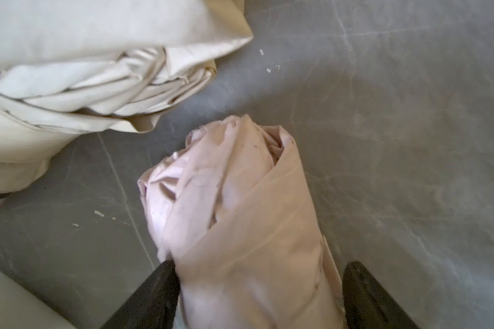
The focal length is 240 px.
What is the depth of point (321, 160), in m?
0.125
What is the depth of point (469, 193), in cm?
11.7
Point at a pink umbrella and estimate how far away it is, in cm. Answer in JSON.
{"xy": [241, 219], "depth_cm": 7.8}
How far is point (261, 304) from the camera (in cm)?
7.6
